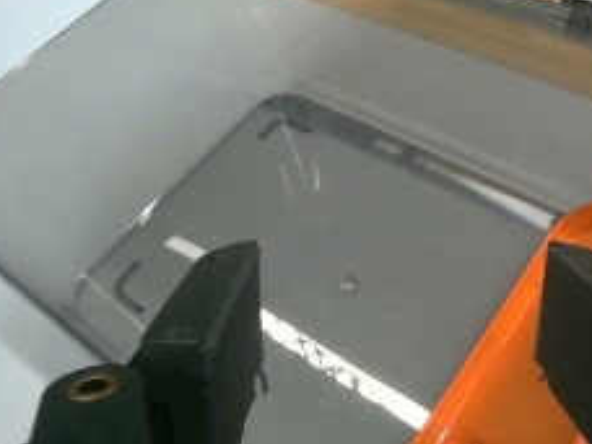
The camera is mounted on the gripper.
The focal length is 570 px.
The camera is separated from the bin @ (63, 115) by 10 inches.
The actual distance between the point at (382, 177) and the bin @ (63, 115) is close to 6 inches.
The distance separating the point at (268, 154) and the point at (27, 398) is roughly 6 inches.
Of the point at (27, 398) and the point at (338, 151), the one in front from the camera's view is the point at (27, 398).
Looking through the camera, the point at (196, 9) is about 11 inches away.
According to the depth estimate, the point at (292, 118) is 12 inches from the camera.
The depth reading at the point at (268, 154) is 12 inches.
